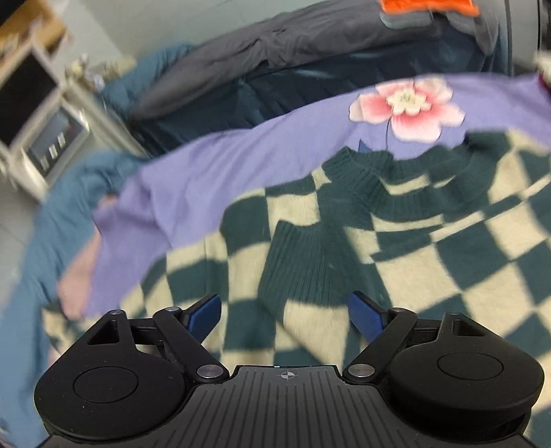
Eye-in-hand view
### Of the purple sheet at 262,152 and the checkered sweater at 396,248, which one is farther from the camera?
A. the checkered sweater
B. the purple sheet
B.

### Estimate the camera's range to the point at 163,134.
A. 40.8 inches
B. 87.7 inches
A.

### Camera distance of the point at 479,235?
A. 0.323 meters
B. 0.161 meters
B.

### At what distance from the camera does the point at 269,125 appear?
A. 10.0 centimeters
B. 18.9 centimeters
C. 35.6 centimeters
C.

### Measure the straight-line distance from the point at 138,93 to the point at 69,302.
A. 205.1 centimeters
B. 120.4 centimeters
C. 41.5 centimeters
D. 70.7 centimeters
B.

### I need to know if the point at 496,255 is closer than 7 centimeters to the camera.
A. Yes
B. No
B.

